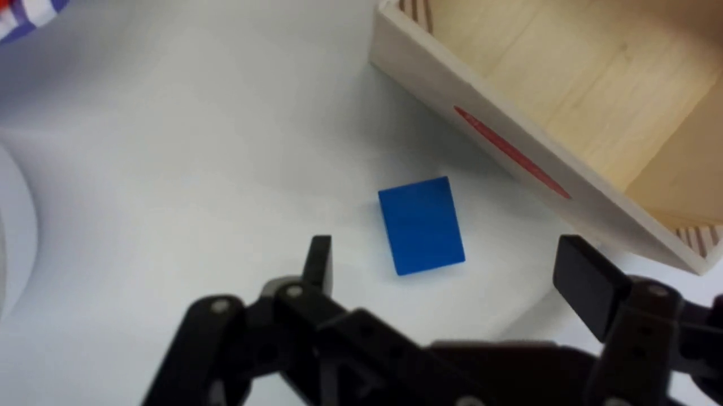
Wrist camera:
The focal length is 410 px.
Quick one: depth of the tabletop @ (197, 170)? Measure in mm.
approximately 183 millimeters
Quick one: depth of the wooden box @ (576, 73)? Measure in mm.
approximately 180 millimeters
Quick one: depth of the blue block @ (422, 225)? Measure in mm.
approximately 172 millimeters
